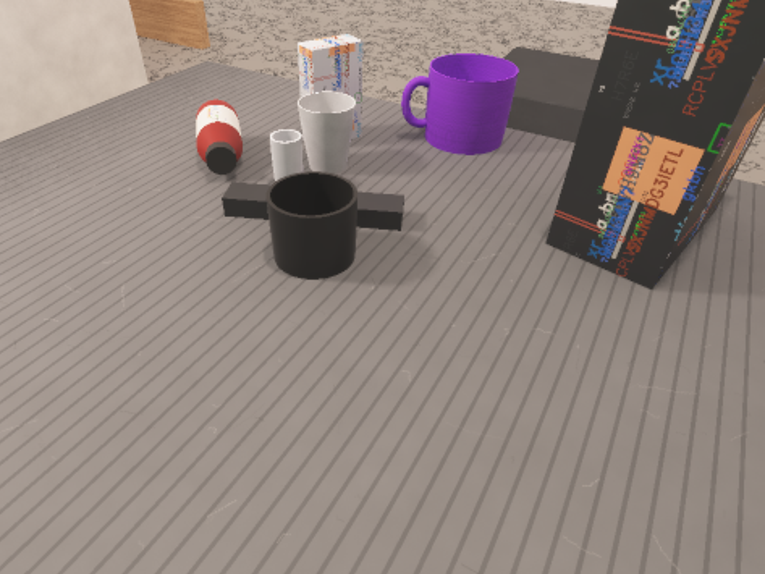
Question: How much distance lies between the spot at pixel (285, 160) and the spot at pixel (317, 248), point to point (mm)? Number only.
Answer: 142

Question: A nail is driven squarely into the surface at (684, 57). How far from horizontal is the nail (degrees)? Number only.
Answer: 0

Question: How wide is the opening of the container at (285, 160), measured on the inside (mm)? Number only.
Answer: 26

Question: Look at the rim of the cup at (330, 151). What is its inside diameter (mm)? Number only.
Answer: 55

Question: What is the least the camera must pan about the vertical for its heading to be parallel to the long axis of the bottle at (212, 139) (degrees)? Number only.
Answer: 18

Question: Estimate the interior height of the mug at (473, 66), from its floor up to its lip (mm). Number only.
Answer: 79

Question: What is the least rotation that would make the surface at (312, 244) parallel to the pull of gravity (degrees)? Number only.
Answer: 1

